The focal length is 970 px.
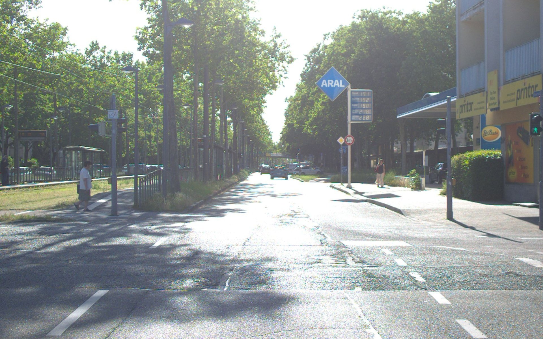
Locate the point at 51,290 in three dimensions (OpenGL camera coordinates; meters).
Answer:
(-2.48, -1.40, -10.97)

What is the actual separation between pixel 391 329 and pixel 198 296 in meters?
2.63

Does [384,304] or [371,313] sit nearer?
[371,313]

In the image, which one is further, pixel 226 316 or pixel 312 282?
pixel 312 282

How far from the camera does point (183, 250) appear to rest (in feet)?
52.5

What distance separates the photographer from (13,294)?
10.6 m

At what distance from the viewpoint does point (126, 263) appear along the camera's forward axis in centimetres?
1370

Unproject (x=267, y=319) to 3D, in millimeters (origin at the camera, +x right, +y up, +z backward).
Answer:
(-25, -1457, -9281)

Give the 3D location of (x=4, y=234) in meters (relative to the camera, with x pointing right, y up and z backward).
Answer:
(-5.23, -1.33, -19.12)

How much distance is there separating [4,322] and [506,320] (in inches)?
184

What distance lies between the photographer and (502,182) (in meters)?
36.3

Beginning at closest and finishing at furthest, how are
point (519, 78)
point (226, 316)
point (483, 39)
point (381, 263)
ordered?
point (226, 316), point (381, 263), point (519, 78), point (483, 39)

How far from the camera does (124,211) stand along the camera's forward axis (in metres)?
28.2

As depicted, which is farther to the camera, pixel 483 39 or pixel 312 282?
pixel 483 39

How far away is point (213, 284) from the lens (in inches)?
463

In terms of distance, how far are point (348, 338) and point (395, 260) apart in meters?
6.52

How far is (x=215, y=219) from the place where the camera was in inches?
985

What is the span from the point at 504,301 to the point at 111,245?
8.38 meters

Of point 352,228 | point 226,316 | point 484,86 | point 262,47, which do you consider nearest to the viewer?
point 226,316

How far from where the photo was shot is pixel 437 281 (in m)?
12.2

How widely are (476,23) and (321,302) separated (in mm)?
27899

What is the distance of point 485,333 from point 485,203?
2402 cm

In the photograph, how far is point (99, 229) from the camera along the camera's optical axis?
20.7 metres
